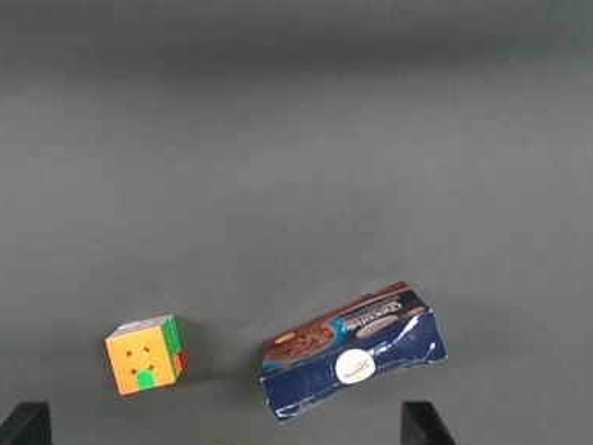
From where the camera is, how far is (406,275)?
62.9cm

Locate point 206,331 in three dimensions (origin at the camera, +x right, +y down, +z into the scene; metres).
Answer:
(-0.093, 0.111, 0.627)

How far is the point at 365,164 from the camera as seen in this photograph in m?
0.619

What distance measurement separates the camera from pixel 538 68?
24.30 inches

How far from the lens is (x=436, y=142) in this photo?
2.032 feet

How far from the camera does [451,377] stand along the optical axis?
0.640m

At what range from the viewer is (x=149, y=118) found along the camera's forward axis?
0.606 meters

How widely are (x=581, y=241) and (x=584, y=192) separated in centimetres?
4.9

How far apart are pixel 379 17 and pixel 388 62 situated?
4.5 centimetres

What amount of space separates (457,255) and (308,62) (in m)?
0.246

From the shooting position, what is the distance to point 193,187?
615 mm

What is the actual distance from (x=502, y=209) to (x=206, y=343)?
32.8 cm

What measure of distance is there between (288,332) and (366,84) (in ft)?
0.858

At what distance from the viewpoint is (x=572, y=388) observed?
2.116ft

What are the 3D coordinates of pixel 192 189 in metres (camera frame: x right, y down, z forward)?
(-0.105, -0.034, 0.615)

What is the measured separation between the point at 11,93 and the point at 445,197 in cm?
44.9

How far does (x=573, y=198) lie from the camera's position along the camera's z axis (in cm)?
62.8

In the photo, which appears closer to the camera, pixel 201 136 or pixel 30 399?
pixel 201 136

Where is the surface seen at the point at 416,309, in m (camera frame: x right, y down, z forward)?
(0.101, 0.074, 0.531)

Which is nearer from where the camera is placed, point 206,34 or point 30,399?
point 206,34
